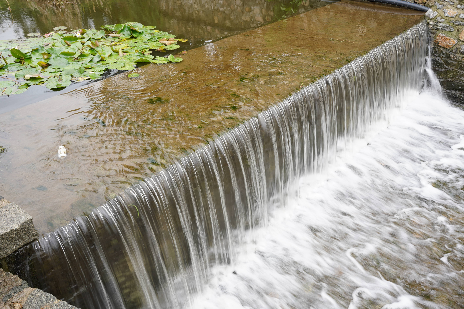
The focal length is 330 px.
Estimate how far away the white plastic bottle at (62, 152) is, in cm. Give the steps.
Edges: (62, 145), (62, 158)
Actual span ≈ 9.8 cm
Span in pixels = 158 − 145 = 13 px
Depth = focal length × actual span ÷ span in pixels = 330 × 9.8 ÷ 13 = 248.8 cm
